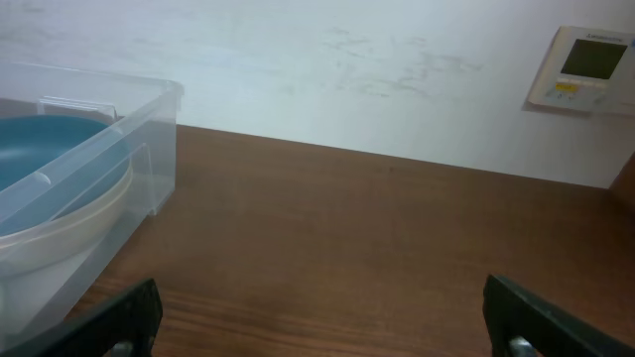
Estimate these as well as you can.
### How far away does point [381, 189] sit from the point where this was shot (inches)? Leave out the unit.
19.9

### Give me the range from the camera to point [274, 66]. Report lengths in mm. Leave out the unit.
564

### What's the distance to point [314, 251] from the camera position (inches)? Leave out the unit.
14.2

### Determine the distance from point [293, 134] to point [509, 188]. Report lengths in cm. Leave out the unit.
40.6

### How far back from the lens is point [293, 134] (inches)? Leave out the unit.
24.5

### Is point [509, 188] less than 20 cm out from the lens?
Nope

